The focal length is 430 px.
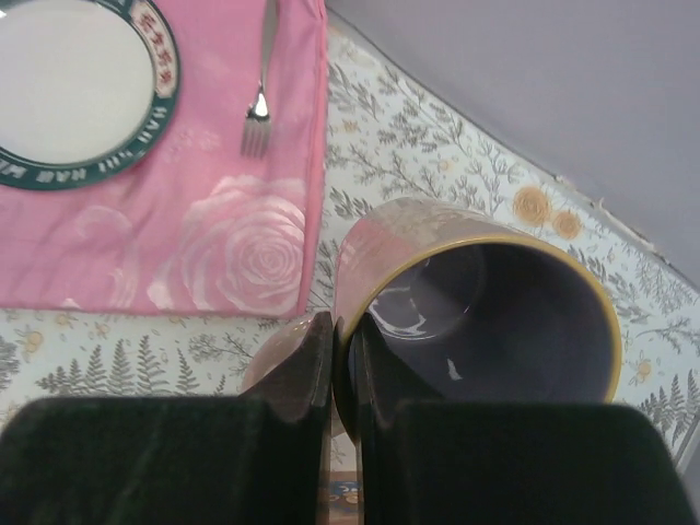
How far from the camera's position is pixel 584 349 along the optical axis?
0.147 metres

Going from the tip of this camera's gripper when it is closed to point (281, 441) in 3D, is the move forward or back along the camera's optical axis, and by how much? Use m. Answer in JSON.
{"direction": "back", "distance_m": 0.105}

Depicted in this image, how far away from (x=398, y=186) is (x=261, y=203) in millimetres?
126

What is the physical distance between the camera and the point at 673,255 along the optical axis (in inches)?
16.92

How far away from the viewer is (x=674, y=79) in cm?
30.6

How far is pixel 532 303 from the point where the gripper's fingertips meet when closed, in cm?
8.1

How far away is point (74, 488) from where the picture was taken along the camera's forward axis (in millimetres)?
30

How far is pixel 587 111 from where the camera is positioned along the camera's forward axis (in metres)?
0.349

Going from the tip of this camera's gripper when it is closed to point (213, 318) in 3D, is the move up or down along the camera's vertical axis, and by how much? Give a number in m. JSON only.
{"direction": "down", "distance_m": 0.025}

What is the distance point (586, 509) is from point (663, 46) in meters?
0.383

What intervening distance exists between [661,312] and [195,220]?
0.455 m

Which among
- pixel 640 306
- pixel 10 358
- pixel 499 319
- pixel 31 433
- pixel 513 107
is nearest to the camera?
pixel 31 433

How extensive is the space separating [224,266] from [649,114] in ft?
1.151

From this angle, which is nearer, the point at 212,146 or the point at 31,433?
the point at 31,433

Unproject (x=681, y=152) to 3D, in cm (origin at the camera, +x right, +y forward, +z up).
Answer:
(25.8, 33.0, 8.9)

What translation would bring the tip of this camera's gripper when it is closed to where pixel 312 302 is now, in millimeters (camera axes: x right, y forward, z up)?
(-32, 227, -12)

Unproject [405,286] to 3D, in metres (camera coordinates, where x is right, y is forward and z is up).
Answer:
(0.029, 0.226, -0.010)

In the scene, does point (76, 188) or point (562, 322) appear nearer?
point (562, 322)

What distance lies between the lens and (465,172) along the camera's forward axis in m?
0.411

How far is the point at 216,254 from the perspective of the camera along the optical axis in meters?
0.354

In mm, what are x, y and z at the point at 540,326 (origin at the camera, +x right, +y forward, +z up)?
(76, 171, -24)

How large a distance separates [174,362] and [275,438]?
1.134ft

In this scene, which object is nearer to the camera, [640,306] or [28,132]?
[28,132]

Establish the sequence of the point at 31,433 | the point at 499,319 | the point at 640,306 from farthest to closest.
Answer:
the point at 640,306, the point at 499,319, the point at 31,433

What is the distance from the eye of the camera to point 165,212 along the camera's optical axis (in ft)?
1.165

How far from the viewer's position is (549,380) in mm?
161

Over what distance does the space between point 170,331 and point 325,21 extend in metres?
0.310
